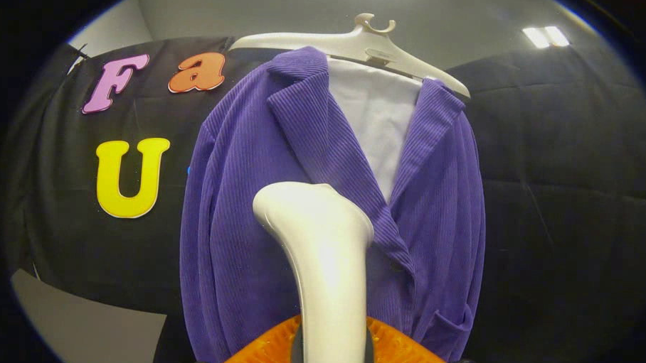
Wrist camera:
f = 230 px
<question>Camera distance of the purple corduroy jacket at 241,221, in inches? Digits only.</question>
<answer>7.9</answer>
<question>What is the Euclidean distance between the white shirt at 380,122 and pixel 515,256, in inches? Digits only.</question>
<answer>24.4</answer>
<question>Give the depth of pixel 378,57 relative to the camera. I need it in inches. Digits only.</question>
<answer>11.3</answer>
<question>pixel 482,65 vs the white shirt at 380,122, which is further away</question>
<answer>pixel 482,65</answer>
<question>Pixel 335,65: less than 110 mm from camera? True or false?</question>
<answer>false</answer>
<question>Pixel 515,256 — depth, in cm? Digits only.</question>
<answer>47.4</answer>
